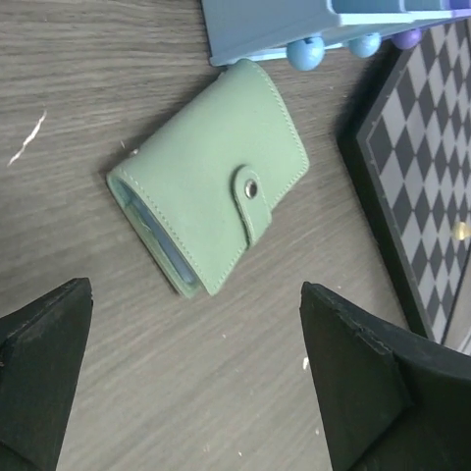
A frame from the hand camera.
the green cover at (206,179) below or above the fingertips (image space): Above.
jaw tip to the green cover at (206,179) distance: 66 mm.
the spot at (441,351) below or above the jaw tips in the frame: Below.
